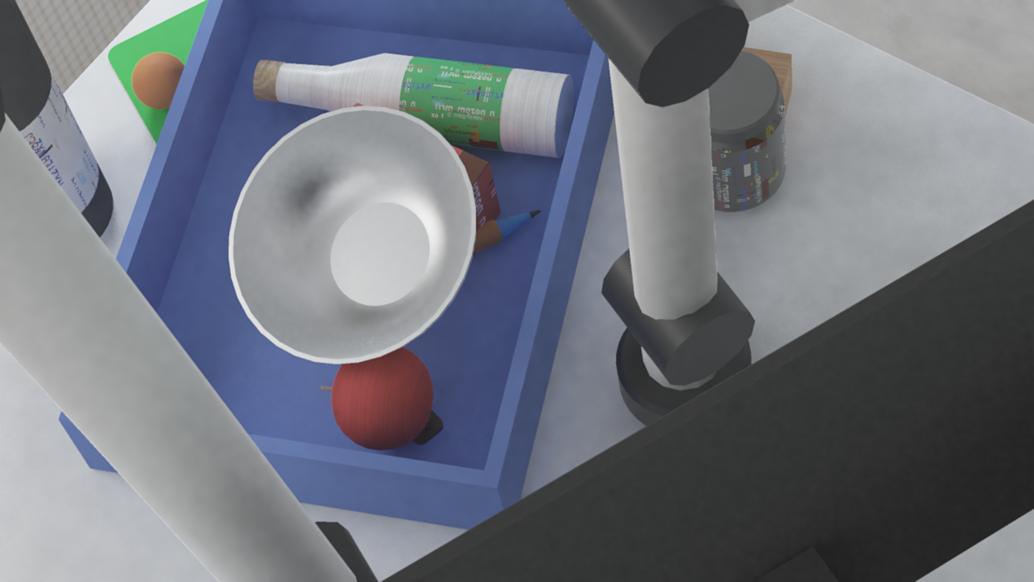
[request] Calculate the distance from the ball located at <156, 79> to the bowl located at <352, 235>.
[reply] 0.2 m.
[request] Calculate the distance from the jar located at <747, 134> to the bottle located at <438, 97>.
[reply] 0.2 m.
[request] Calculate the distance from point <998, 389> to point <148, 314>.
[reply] 0.4 m.
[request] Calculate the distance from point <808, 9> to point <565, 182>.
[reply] 0.8 m.
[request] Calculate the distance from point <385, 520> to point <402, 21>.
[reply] 0.4 m.
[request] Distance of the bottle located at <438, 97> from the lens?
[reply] 1.6 m.
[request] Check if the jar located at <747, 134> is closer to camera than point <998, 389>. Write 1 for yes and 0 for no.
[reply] 0
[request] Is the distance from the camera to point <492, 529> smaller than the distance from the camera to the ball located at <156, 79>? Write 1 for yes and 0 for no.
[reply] 1
